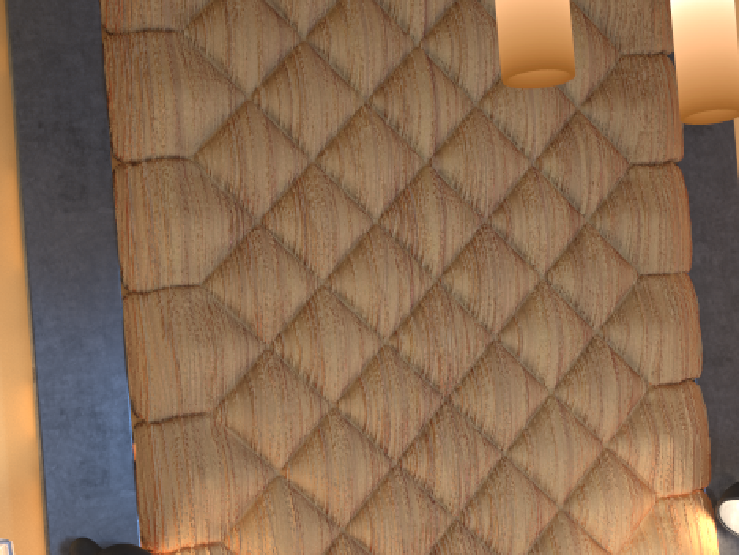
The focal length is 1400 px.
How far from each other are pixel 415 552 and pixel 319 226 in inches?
31.8

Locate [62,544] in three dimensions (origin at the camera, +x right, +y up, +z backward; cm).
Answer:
(-67, -58, -306)

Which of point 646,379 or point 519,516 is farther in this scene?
point 646,379

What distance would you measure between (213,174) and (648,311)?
1.17m

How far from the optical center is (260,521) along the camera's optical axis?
3184mm

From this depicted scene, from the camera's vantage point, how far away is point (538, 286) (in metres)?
3.55

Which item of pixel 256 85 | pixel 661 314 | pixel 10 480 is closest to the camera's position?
pixel 10 480

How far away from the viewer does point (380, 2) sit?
138 inches

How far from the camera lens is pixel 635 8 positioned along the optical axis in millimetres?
3722

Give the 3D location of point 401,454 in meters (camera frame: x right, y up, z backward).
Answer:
(0.08, -0.43, -3.35)

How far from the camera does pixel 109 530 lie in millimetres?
3103

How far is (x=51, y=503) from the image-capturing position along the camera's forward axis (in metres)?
3.07

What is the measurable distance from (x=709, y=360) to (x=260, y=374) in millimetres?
1258

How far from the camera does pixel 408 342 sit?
11.1 feet

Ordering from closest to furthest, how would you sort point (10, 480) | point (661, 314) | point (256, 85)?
point (10, 480) < point (256, 85) < point (661, 314)

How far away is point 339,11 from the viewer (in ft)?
11.3

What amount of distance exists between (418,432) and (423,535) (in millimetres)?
250

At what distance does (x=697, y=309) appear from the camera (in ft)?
12.1

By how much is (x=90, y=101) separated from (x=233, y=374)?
2.24 ft

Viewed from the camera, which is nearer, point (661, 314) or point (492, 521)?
point (492, 521)

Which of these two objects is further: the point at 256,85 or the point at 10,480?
the point at 256,85

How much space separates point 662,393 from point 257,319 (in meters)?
1.10

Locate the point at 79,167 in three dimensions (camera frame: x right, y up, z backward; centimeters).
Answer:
(-64, 24, -321)
